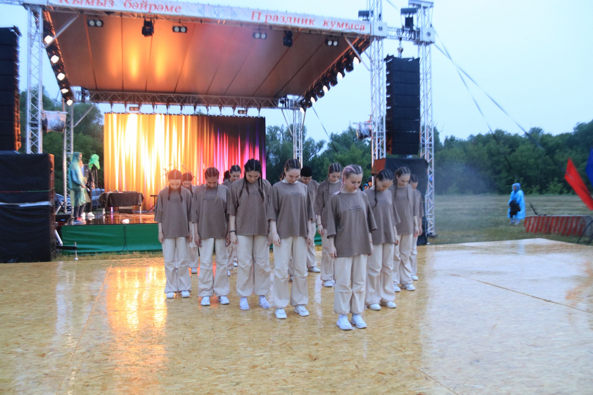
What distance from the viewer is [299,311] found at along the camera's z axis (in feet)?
14.7

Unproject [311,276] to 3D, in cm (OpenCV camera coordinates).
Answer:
(21, 114, 650)

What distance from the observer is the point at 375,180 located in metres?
4.66

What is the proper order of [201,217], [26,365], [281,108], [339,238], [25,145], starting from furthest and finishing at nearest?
[281,108], [25,145], [201,217], [339,238], [26,365]

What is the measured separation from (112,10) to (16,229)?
4.48 metres

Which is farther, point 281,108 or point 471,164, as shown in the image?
point 471,164

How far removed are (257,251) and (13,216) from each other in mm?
5448

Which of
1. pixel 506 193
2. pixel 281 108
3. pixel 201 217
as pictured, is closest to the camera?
pixel 201 217

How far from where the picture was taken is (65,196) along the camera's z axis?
12.9m

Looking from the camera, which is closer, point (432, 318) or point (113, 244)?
point (432, 318)

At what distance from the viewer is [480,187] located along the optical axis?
2897cm

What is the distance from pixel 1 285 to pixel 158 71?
363 inches

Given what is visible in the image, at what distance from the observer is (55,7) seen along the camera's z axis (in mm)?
8531

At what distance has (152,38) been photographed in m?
11.0

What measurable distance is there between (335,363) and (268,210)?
5.67 ft

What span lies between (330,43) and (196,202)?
7012mm

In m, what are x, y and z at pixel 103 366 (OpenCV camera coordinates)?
(-1.35, 1.19, 3.14)

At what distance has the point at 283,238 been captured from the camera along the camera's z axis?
14.4ft

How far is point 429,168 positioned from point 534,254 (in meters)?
3.33

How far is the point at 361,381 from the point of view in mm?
2867

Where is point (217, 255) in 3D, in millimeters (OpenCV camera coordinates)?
(-860, 626, 4855)

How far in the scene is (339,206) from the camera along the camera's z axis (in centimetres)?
396
